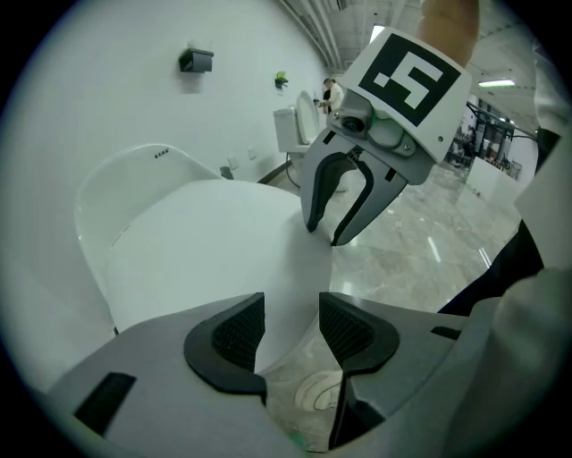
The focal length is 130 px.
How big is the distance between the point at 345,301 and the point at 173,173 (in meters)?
0.499

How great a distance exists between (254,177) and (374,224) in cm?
109.0

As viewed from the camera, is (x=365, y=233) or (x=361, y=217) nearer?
(x=361, y=217)

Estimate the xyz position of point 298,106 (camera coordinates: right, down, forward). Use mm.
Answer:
(66, -933, 832)

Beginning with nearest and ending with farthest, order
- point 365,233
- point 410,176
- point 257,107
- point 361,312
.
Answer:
1. point 361,312
2. point 410,176
3. point 365,233
4. point 257,107

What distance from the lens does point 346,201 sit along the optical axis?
1020 mm

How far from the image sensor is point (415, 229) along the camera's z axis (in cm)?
72.2

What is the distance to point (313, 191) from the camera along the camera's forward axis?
14.5 cm

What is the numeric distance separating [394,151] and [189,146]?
922 millimetres

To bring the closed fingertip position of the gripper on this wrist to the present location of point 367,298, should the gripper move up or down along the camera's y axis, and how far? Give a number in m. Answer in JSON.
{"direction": "down", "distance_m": 0.243}

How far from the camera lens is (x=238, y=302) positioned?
0.074m

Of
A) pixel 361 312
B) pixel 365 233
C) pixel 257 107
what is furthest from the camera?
pixel 257 107

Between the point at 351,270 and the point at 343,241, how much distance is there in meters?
0.536

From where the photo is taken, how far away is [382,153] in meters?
0.097

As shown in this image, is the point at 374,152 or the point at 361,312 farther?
the point at 374,152

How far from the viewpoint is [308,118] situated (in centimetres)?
102.5

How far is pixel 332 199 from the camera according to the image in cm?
105.7

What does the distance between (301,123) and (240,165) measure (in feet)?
1.949

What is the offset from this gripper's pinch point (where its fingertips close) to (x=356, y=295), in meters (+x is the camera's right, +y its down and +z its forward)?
(0.270, 0.233, 0.386)

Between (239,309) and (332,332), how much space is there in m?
0.063

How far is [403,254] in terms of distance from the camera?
0.600 meters

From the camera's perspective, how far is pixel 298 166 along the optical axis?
120.7 centimetres

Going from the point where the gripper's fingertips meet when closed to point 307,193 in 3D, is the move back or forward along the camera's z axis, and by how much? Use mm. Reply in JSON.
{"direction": "forward", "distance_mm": 41}

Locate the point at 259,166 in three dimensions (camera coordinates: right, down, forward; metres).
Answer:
(-0.296, -0.601, 1.262)

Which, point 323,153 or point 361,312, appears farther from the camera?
point 323,153

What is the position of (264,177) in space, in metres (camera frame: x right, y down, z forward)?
(-0.261, -0.531, 1.382)

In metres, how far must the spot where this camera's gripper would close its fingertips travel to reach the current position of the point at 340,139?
0.147
